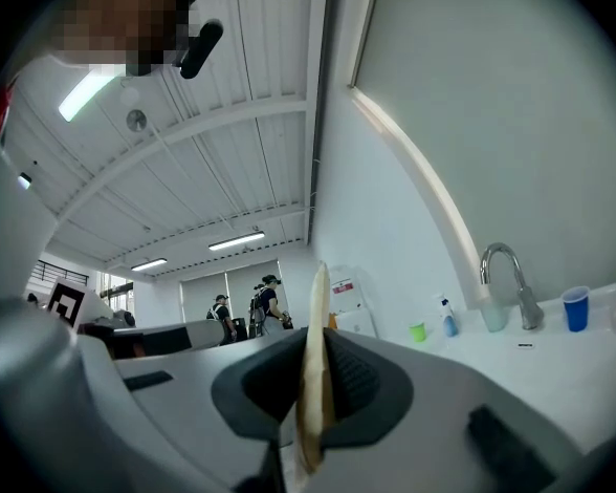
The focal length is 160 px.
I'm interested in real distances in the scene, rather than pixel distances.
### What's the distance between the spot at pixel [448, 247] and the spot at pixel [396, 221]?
1.1 ft

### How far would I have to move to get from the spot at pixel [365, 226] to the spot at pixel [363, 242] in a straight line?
0.6 ft

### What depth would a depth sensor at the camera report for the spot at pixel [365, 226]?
4.0 ft

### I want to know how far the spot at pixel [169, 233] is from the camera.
9.0 ft

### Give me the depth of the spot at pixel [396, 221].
2.7 ft

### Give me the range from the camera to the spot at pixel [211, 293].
13.6 ft

